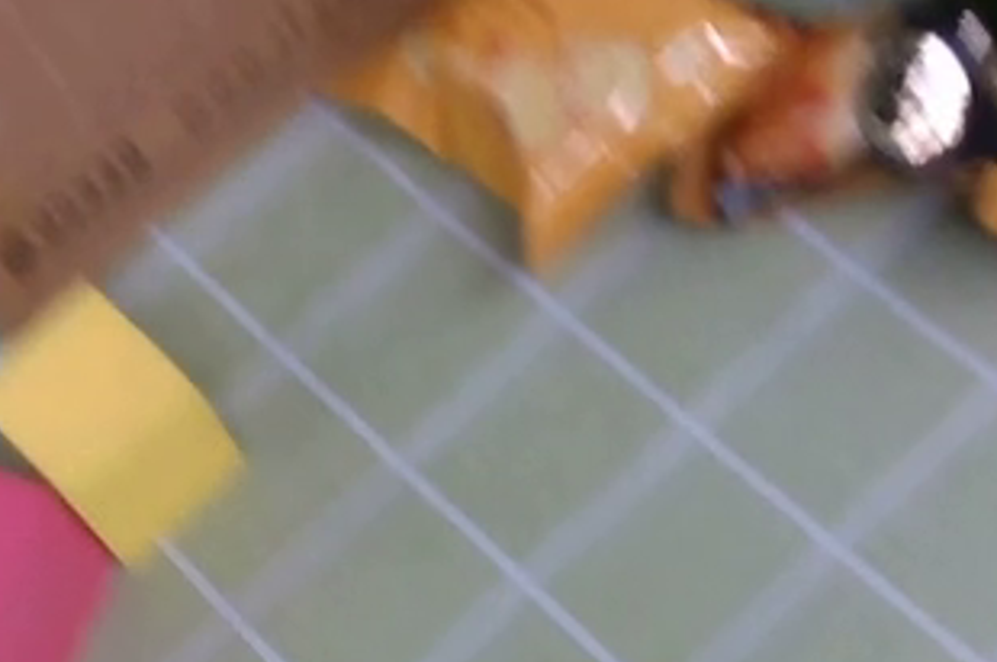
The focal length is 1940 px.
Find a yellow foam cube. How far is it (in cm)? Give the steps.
Location: (85, 396)
Opposite edges: (23, 330), (194, 513)
Apparent size = √((194 − 23)² + (513 − 330)²) = 250 px
Real size ≈ 5.3 cm
Depth = focal length × real size / apparent size = 1940 × 5.3 / 250 = 41.1 cm
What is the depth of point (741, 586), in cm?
39.5
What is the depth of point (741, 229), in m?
0.430
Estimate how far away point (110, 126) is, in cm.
42.2
